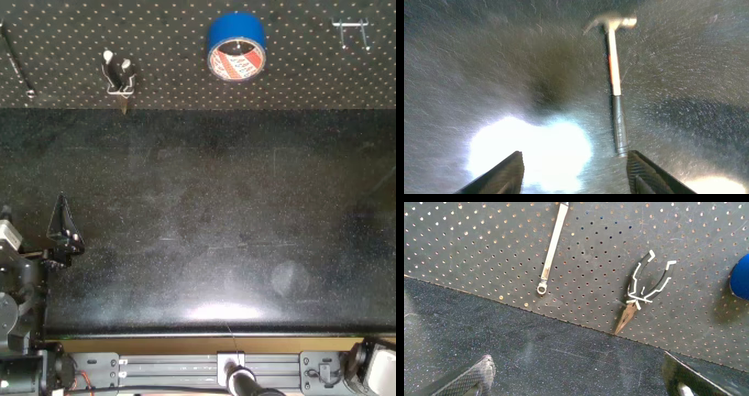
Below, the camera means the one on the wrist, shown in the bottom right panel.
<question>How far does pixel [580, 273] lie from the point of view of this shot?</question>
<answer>331 mm</answer>
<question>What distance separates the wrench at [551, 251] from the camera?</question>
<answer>315 mm</answer>
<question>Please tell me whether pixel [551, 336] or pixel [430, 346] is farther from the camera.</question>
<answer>Pixel [551, 336]</answer>
